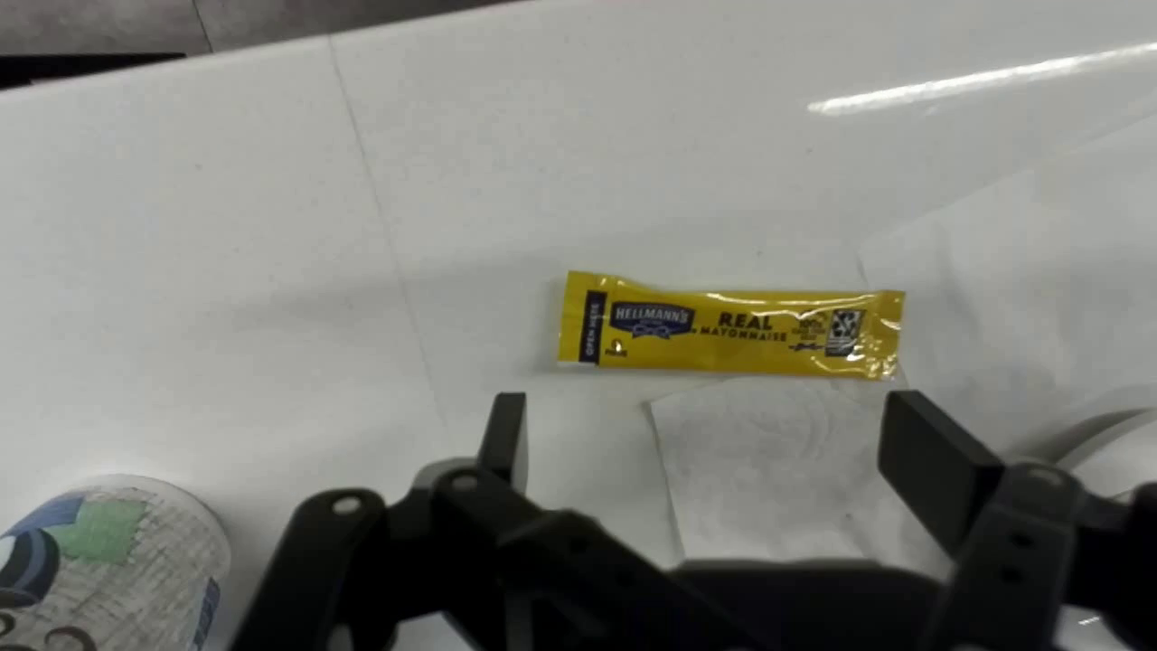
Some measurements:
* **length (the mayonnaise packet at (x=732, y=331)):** 11 cm
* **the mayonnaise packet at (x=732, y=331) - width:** 3 cm
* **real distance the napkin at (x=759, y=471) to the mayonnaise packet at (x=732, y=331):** 6 cm
